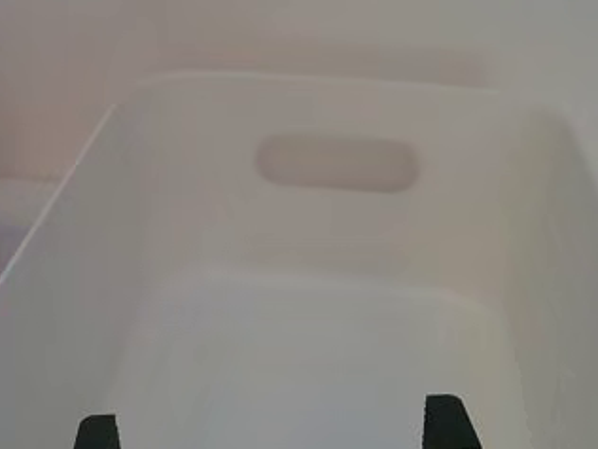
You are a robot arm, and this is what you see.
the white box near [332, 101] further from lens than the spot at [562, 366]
Yep.
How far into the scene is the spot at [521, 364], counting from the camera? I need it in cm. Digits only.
33.0
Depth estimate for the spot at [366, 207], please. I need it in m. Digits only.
0.366
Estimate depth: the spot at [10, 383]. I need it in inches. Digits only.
9.0
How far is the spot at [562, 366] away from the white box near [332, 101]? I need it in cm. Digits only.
14.9
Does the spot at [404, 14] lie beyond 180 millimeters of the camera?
Yep.
